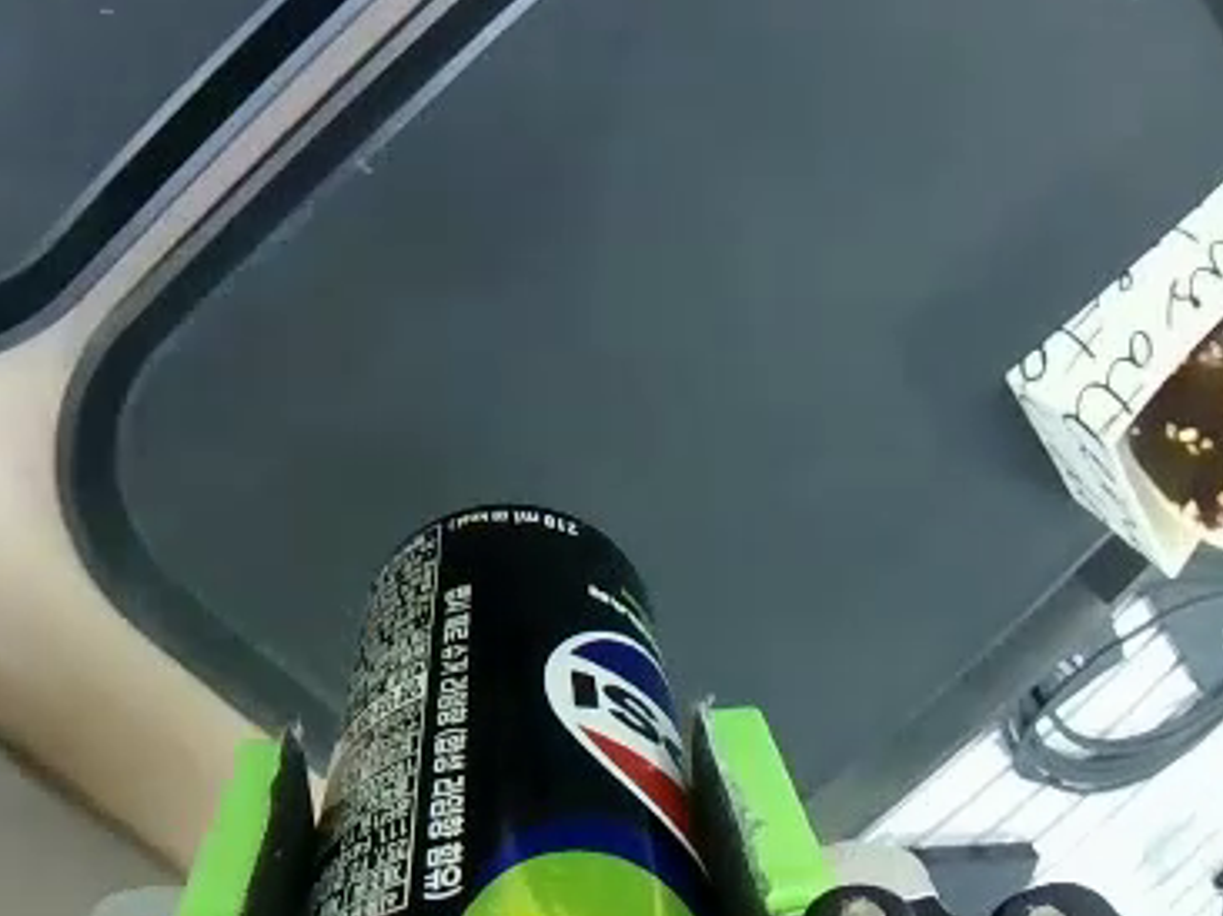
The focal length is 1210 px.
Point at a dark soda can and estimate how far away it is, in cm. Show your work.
Position in the image: (499, 687)
Edge pixels: (312, 854), (700, 854)
Span in the image = 700 - 312 = 388 px
Actual span ≈ 4.0 cm
Distance = focal length · actual span / span in the image = 1210 · 4.0 / 388 = 12.5 cm
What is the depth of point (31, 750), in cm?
33.3
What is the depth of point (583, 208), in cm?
29.2
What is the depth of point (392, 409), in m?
0.306
